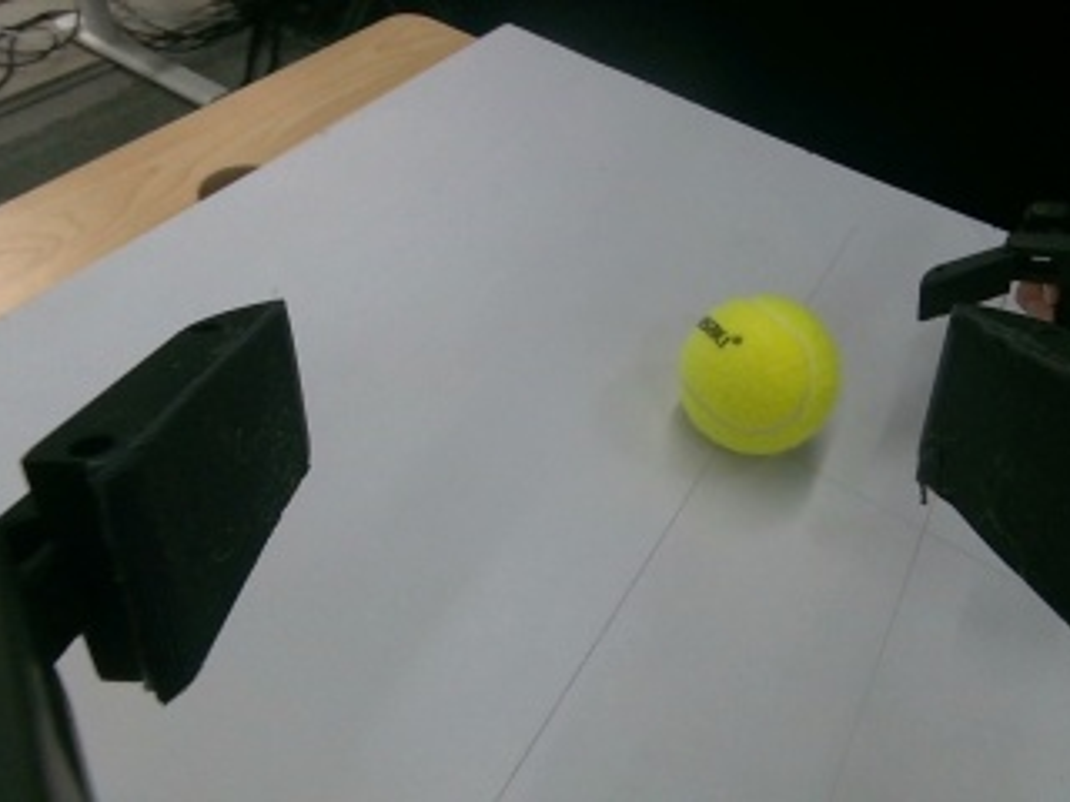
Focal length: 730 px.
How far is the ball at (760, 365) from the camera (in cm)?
29.9
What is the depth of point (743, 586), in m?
0.29
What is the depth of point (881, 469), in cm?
33.1
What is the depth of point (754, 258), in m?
0.41
